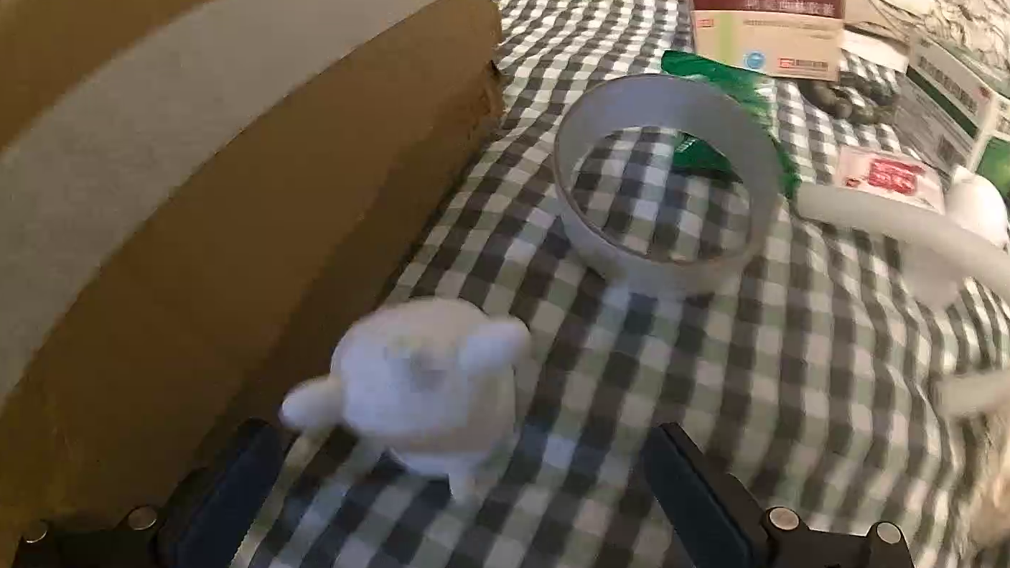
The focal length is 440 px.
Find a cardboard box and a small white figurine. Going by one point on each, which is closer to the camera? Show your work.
Cardboard box: at (772, 19), depth ~ 17.1 cm
Small white figurine: at (421, 378), depth ~ 8.9 cm
Comparison: 8.9 < 17.1
Answer: small white figurine
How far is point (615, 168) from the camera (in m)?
0.178
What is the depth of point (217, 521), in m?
0.069
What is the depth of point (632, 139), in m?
0.188
